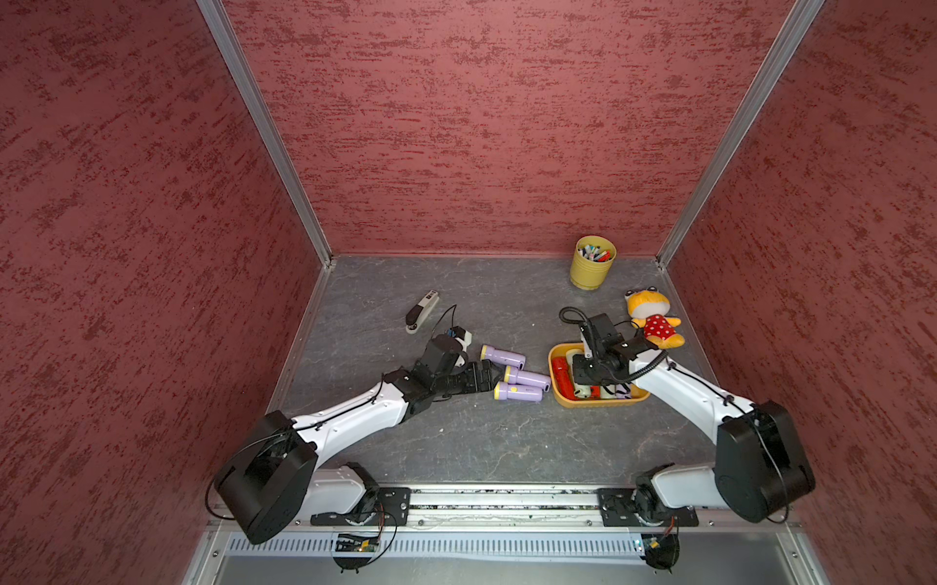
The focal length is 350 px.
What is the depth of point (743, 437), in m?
0.426
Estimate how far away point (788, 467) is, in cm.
44.2
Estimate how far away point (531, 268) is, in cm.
121.0
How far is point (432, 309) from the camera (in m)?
1.090
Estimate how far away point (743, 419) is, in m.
0.460
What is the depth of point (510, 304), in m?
1.116
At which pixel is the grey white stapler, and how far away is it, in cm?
(429, 302), 105.9 cm
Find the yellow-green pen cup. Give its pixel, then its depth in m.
(593, 258), 1.056 m
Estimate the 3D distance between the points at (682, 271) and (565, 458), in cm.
74.2
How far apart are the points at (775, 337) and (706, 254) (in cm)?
32.0
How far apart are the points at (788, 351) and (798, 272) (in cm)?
17.4
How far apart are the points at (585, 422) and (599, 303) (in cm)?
38.7
